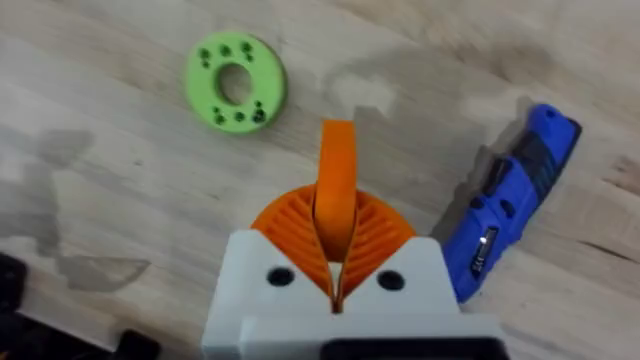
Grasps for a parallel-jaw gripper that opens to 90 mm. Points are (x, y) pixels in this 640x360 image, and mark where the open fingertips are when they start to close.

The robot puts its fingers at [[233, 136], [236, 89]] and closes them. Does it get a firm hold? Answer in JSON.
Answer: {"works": true}

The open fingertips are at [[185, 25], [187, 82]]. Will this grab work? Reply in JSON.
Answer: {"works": false, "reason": "finger_hits_object"}

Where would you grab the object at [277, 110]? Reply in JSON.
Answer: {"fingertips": [[233, 22], [239, 79]]}

